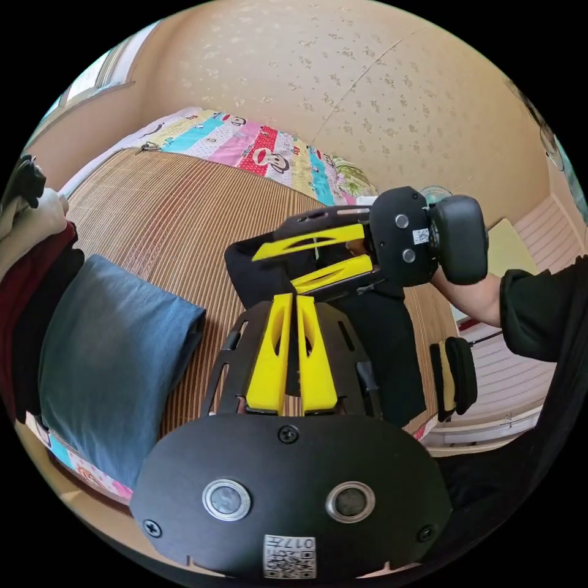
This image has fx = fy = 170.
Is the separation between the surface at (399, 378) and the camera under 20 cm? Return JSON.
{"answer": false}

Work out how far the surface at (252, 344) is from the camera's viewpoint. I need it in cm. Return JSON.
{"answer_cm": 8.4}

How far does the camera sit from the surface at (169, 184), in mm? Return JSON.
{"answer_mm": 292}

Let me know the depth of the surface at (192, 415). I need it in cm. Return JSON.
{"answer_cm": 18.1}

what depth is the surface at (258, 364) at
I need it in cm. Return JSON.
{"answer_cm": 7.5}

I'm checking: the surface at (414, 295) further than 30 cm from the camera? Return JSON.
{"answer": true}

